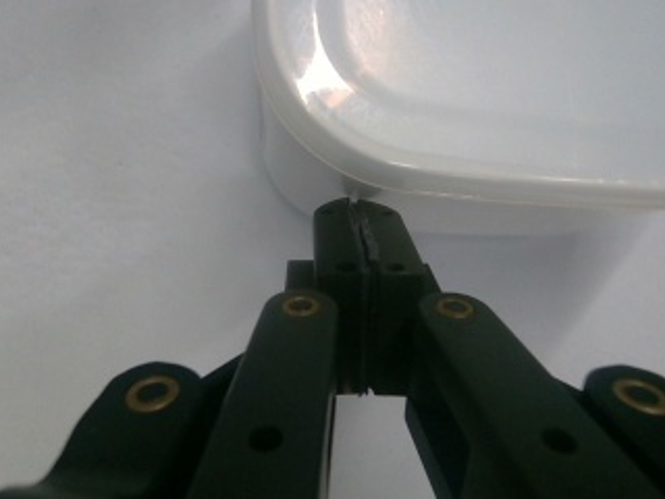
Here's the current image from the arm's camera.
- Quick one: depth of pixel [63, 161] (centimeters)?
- The distance from the camera to pixel [63, 161] is 12.8 centimeters.
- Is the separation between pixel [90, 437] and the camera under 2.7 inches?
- yes
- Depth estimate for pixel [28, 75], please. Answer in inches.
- The distance between the lens and pixel [28, 75] is 5.1 inches.
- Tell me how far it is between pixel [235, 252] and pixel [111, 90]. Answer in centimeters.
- The 3D distance between pixel [235, 252] and pixel [111, 90] comes to 6.3 centimeters.
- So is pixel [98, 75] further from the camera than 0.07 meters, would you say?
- yes
